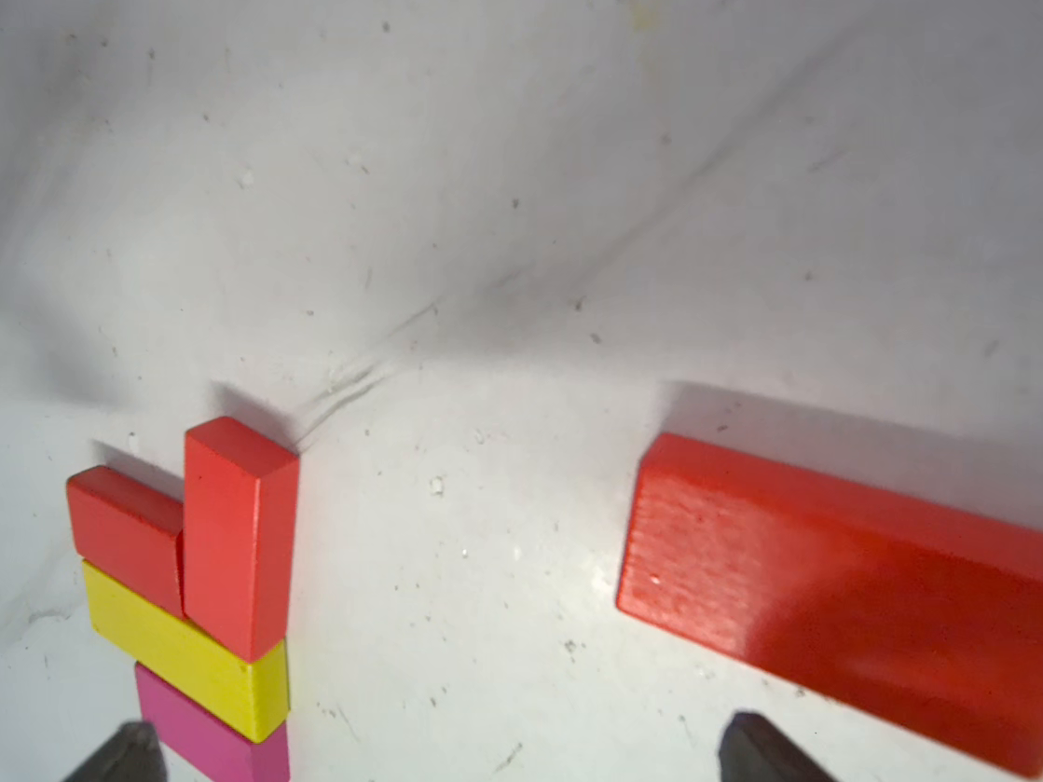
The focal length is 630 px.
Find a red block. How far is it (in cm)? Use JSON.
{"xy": [935, 614], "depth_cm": 8.6}
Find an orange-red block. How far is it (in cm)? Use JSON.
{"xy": [121, 517], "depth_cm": 20.4}
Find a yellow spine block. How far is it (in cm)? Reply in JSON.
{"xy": [239, 689], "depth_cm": 19.0}
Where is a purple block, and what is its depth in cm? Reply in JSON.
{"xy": [252, 770], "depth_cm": 19.8}
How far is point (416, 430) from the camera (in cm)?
14.5
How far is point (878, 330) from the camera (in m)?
0.093
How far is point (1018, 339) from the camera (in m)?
0.085
